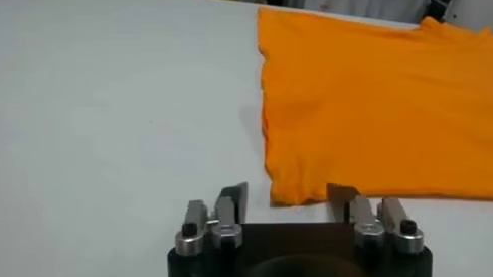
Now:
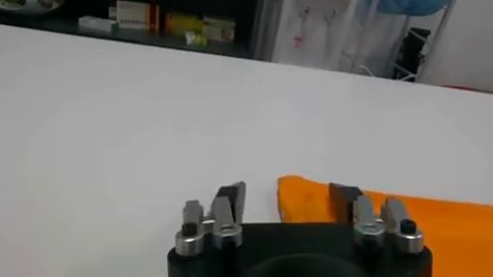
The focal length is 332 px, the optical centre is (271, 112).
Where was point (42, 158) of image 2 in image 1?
[168, 44]
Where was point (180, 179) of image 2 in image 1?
[238, 55]
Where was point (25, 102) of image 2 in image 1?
[150, 23]
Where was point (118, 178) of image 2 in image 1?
[207, 53]
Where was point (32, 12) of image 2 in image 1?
out of view
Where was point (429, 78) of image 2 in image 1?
hidden
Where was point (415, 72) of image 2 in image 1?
hidden
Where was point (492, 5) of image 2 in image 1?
out of view
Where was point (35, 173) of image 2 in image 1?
[167, 49]
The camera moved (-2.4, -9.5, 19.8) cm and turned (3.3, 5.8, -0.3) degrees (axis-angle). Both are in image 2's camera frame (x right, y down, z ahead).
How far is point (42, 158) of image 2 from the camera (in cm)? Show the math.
In image 1: (168, 44)
Lens distortion: small
Without the rotation = (168, 44) rotated by (-3.3, -5.8, 0.3) degrees = (131, 61)
Parallax in y = 61 - 158 = -97 px
Pixels from centre = 61 - 112 = -51 px
Depth = (focal length * move down - pixels from centre * move ahead) / parallax = (332 * (-9.5) - (-51) * 19.8) / (-97) = (-3154 - (-1009.8)) / (-97) = -2144.2 / (-97) = 22.1 cm
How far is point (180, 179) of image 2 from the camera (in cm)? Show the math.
In image 1: (238, 55)
Lens distortion: small
Without the rotation = (238, 55) rotated by (-3.3, -5.8, 0.3) degrees = (204, 74)
Parallax in y = 74 - 179 = -105 px
Pixels from centre = 74 - 112 = -38 px
Depth = (focal length * move down - pixels from centre * move ahead) / parallax = (332 * (-9.5) - (-38) * 19.8) / (-105) = (-3154 - (-752.4)) / (-105) = -2401.6 / (-105) = 22.9 cm
